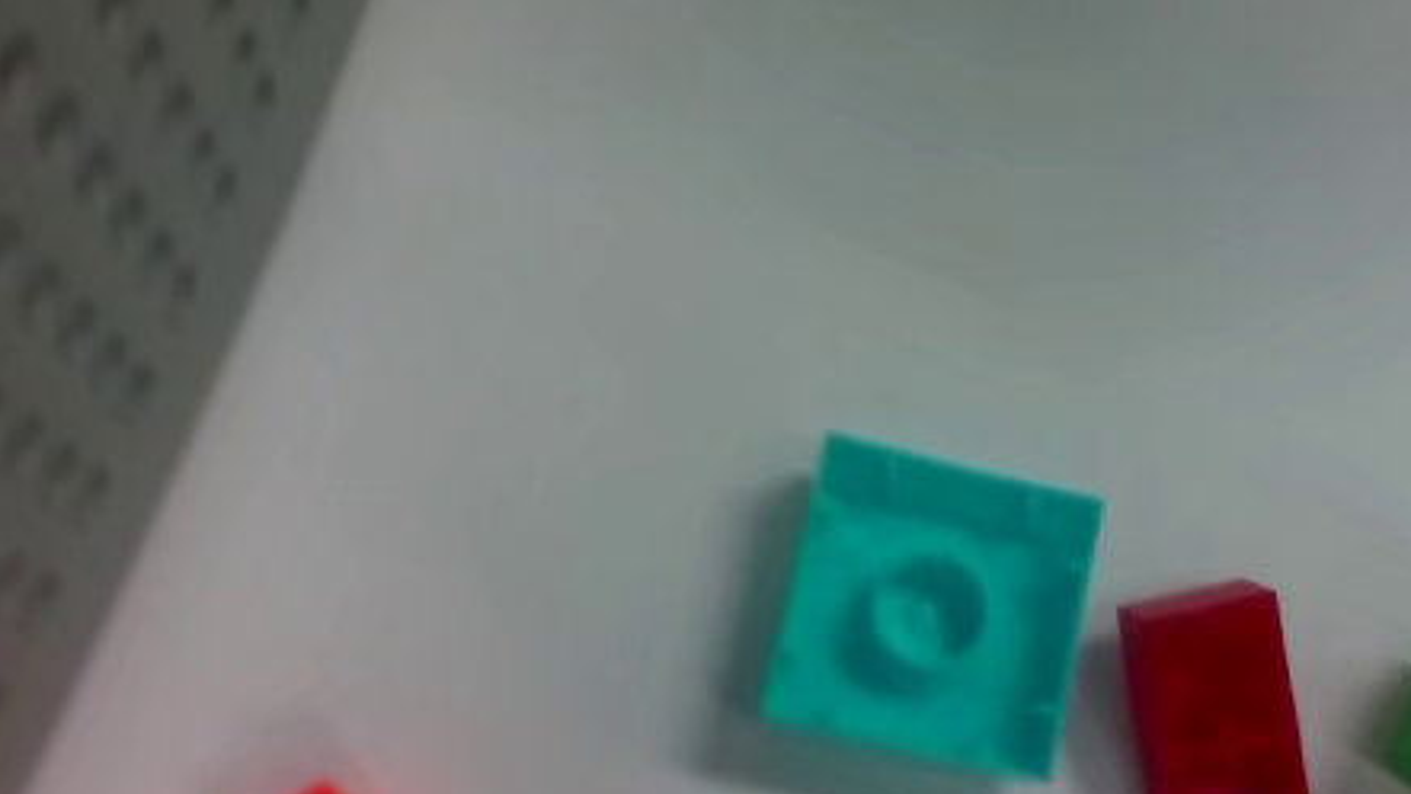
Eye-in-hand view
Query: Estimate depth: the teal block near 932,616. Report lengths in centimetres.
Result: The teal block near 932,616 sits 21.1 cm from the camera.
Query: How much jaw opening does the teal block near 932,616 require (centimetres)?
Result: The real-world width of the teal block near 932,616 is close to 3.1 cm.
